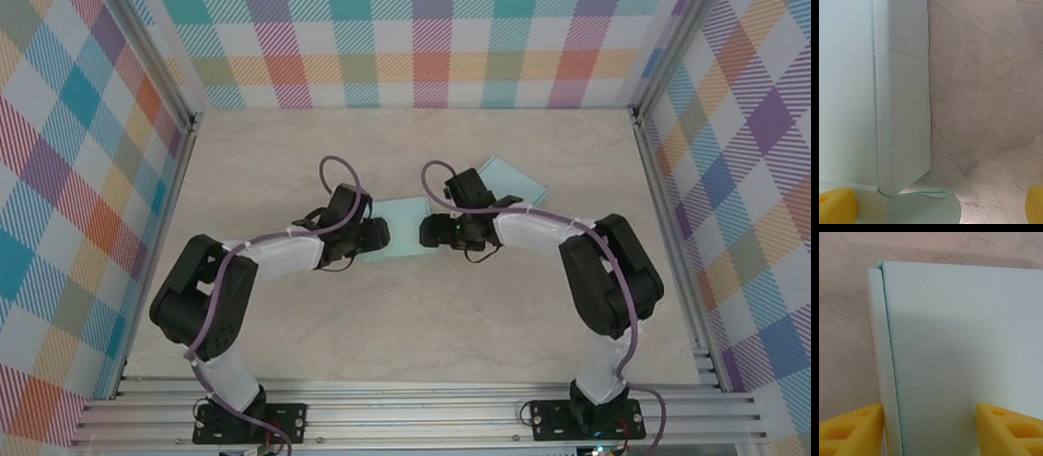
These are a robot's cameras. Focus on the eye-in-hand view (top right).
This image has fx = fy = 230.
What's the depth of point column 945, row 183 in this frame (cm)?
12.2
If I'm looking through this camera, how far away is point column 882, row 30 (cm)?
8.7
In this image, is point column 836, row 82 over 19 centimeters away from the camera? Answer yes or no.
no
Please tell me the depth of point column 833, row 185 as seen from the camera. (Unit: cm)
9.8
